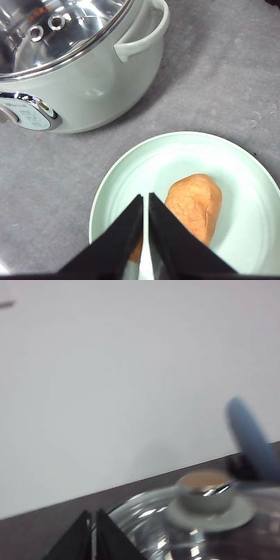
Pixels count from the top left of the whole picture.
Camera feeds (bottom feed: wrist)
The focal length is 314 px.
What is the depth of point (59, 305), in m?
0.717
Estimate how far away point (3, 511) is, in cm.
76.3
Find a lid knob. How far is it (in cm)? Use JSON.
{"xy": [206, 488], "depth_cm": 26.1}
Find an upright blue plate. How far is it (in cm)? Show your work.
Position in the image: (251, 440)
Opposite edges: (239, 451), (265, 436)
Span in the image = √((265 - 239)² + (451 - 436)²) = 30 px
True span ≈ 4.8 cm
Depth = focal length × true span / span in the image = 314 × 4.8 / 30 = 50.2 cm
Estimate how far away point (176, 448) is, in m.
0.840
